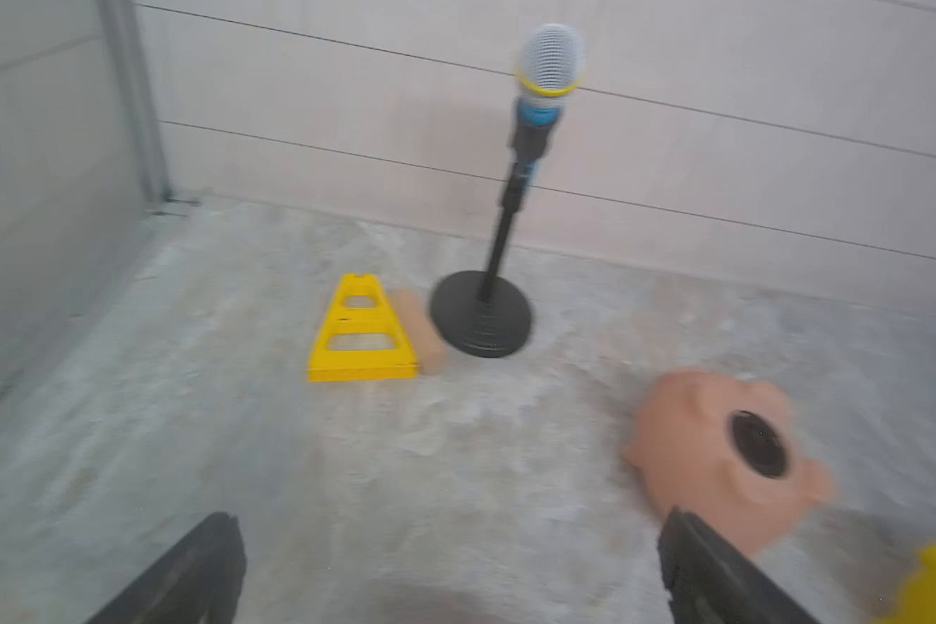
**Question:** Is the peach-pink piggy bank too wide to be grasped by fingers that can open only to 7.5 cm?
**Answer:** Yes

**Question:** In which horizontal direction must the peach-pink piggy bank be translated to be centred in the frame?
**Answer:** Left

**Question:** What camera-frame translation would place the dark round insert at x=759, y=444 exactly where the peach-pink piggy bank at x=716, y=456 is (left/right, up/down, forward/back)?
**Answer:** 3.3 cm to the left; 0.4 cm down; 0.8 cm back

